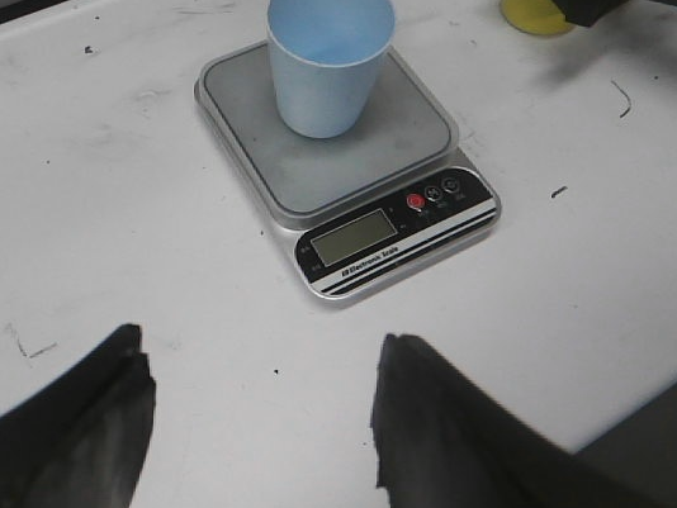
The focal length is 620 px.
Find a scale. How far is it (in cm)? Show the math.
Pixel: (368, 204)
Edge pixels: (258, 199), (434, 100)
Apparent size = sqrt((434 - 258)^2 + (199 - 100)^2) = 202 px
Physical size: about 14.4 cm
Distance = focal length * physical size / apparent size = 620 * 14.4 / 202 = 44.2 cm
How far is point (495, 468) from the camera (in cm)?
7.6
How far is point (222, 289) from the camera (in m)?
0.403
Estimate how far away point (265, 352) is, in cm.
38.3
